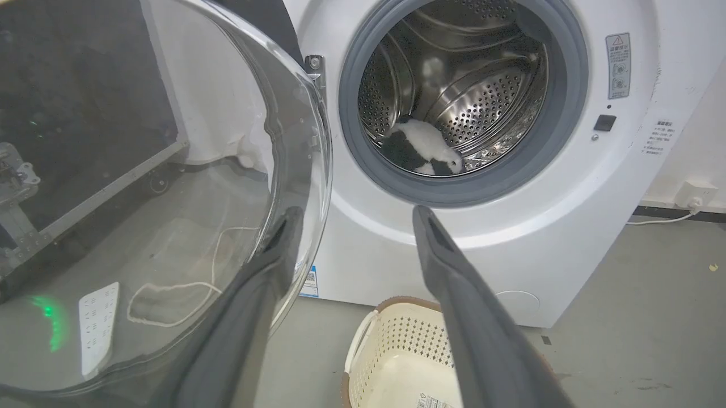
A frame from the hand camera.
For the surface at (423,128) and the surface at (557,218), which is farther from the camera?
The surface at (423,128)

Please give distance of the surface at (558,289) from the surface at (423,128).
43.7 cm

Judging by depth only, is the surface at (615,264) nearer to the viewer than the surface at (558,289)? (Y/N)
N

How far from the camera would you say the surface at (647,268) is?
76.9 cm

